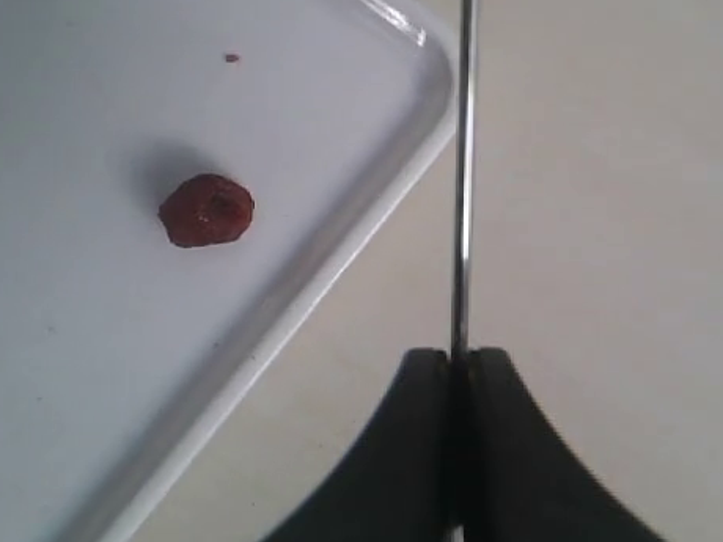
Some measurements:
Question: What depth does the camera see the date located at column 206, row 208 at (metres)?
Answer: Around 0.242 metres

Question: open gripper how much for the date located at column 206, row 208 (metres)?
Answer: Around 0.028 metres

